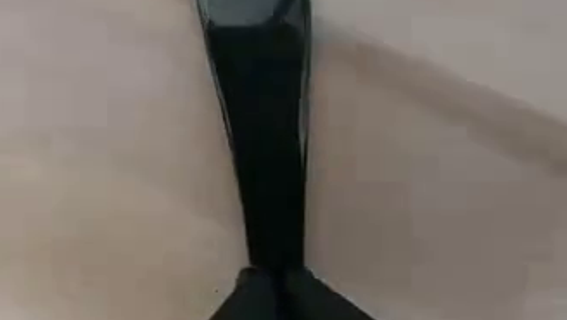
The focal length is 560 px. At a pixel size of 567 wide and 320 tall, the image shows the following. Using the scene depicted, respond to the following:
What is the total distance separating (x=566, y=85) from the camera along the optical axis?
0.109m

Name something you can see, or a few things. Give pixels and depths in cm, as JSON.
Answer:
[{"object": "knife", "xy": [249, 85], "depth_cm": 10.7}]

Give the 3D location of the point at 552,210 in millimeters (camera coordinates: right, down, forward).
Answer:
(51, 10, 112)

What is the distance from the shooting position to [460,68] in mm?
109

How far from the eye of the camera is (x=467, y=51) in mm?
108

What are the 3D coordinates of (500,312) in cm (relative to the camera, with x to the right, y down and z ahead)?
(4.3, 3.0, 11.5)

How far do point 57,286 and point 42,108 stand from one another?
0.038 metres

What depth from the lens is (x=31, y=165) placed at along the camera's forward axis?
111mm

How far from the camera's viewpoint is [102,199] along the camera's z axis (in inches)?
4.41

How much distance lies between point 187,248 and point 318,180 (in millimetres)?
30

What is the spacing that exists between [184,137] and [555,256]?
0.076 metres

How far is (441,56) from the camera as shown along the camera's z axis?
108 millimetres

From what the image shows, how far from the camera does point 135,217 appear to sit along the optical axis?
113 millimetres

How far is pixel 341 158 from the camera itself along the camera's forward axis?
0.111m

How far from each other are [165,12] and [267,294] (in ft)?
0.185
